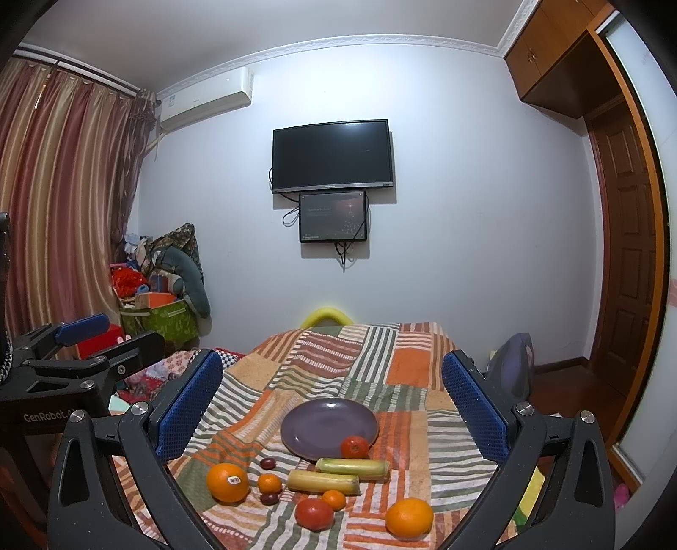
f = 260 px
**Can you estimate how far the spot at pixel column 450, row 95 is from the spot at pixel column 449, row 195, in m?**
roughly 0.745 m

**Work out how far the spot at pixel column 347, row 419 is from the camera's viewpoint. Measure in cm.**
It's 48.7 cm away.

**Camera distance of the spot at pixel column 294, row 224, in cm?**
The spot at pixel column 294, row 224 sits about 156.9 cm away.

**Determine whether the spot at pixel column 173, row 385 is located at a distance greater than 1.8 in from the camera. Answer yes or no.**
Yes

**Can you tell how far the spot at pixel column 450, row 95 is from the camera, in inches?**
The camera is 50.6 in from the spot at pixel column 450, row 95.

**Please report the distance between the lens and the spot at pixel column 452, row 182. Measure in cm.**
Close to 137.8 cm.

